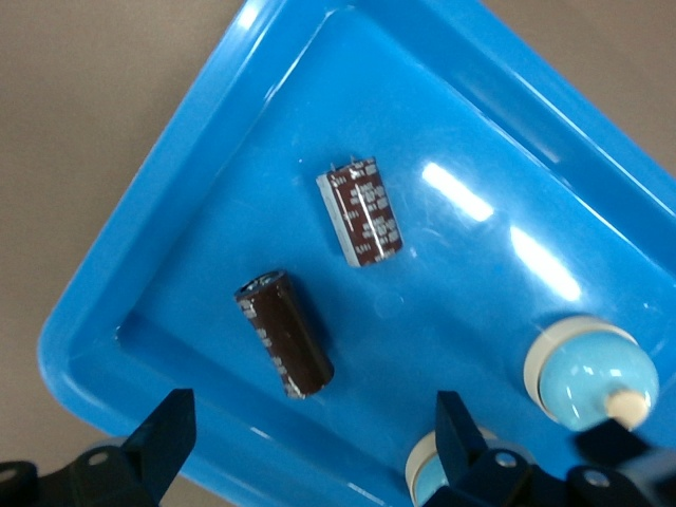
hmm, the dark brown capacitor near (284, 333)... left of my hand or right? Left.
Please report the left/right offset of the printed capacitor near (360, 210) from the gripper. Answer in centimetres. Right: 1.9 cm.
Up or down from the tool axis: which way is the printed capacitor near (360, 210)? Up.
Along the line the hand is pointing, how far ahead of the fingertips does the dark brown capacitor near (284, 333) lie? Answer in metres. About 0.034 m.
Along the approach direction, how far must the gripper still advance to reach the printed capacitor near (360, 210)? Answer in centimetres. About 2.9 cm.
